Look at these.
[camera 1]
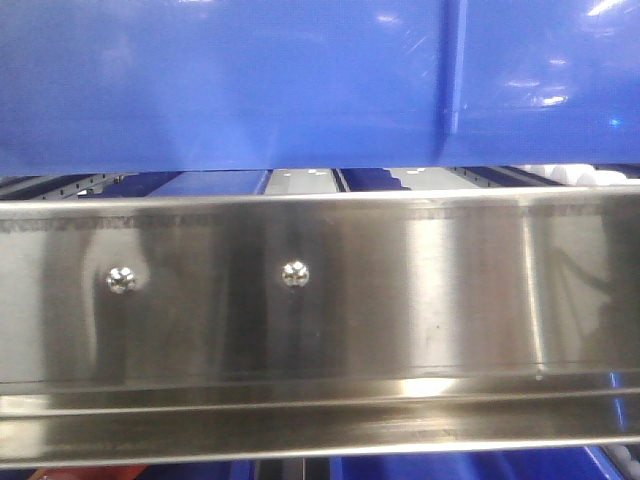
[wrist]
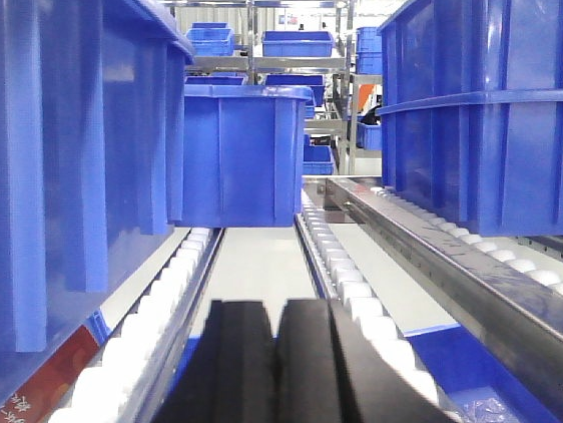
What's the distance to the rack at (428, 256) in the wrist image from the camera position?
21.5 inches
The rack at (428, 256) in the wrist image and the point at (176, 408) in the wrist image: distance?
19.7 inches
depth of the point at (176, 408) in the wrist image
3.1 inches
